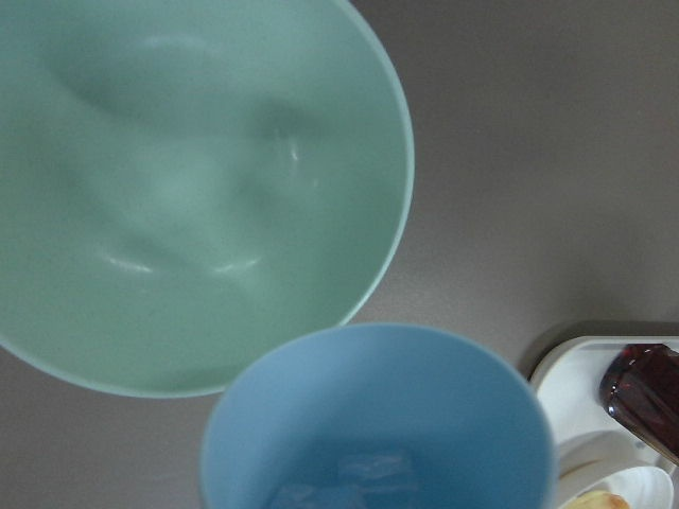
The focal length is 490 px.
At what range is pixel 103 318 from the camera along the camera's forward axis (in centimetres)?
16.6

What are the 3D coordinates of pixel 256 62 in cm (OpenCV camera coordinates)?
(-3.0, -7.0, 17.7)

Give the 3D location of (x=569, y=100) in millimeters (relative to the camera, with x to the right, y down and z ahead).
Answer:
(115, -79, 247)

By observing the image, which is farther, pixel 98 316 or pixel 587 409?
pixel 587 409

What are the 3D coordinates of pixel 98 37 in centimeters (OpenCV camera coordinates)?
(-7.8, -7.1, 15.8)

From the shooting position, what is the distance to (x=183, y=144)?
183 mm

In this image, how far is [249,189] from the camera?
0.20 meters

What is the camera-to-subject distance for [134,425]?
8.65 inches

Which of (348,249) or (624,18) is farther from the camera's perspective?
(624,18)

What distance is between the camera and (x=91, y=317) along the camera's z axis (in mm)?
164

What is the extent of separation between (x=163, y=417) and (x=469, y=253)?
0.17 meters

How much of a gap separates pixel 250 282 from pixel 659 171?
0.25 meters

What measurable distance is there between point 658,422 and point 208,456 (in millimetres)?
315

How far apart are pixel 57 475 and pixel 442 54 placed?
9.74 inches

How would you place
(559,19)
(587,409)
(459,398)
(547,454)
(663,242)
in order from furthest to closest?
1. (587,409)
2. (663,242)
3. (559,19)
4. (459,398)
5. (547,454)

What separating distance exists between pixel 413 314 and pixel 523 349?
0.303ft

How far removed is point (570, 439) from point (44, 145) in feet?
1.23

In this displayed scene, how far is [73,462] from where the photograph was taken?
0.21m

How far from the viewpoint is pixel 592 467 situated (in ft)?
1.22

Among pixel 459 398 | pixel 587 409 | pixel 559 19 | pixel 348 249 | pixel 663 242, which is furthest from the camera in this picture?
pixel 587 409

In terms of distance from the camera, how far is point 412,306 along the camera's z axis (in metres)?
0.26

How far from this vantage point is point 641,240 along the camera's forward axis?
12.30 inches

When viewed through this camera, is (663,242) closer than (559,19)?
No
